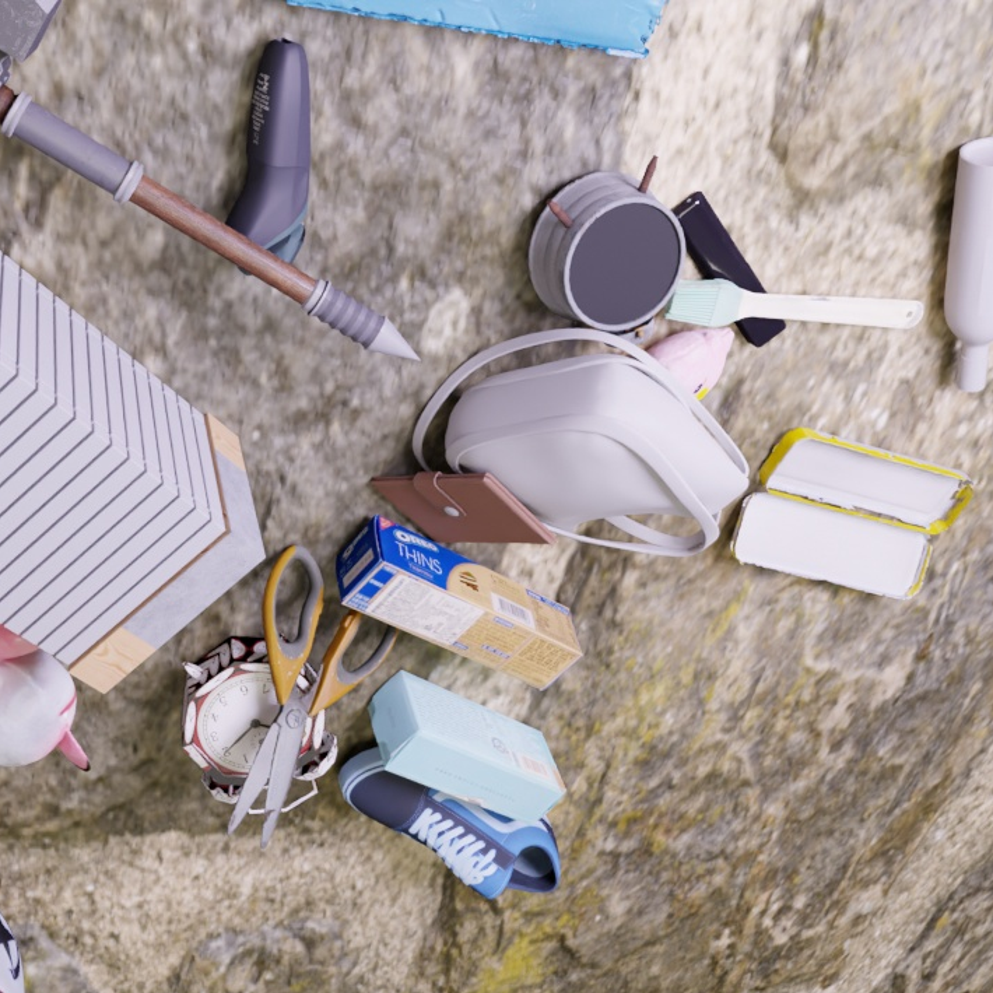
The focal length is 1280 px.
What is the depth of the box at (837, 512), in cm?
108.3
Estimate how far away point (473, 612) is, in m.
0.978
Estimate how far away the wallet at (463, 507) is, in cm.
93.3
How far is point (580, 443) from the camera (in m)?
0.888
